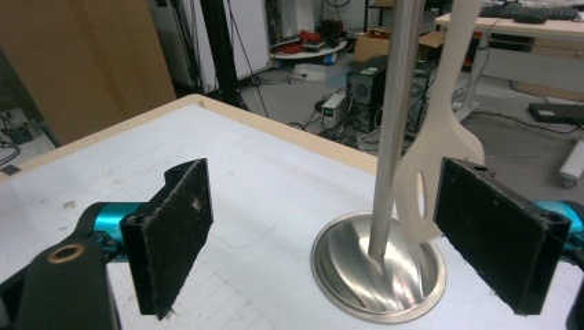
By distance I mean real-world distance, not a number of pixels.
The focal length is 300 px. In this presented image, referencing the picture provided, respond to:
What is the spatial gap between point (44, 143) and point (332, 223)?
2177mm

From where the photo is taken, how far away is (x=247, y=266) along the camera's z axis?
348 mm

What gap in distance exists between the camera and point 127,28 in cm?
171.7

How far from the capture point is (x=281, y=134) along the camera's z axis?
59.7 centimetres

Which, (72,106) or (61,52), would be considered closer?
(61,52)

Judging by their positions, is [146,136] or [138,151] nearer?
[138,151]

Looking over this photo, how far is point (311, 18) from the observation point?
10.156 ft

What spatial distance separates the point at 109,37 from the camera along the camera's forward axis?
1.678 metres

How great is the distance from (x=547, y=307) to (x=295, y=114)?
1887 mm

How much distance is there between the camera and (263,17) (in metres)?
2.445

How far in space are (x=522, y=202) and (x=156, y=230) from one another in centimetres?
8.2

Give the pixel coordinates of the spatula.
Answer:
[441,138]

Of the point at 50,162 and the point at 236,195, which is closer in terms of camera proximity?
the point at 236,195

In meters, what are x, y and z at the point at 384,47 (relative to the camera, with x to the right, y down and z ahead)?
(0.756, -0.953, 2.427)

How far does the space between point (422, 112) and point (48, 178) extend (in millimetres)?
1703

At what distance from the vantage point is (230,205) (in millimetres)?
435

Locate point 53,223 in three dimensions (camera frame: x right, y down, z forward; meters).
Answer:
(-0.349, 0.087, 0.434)

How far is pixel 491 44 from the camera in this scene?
1.594 m
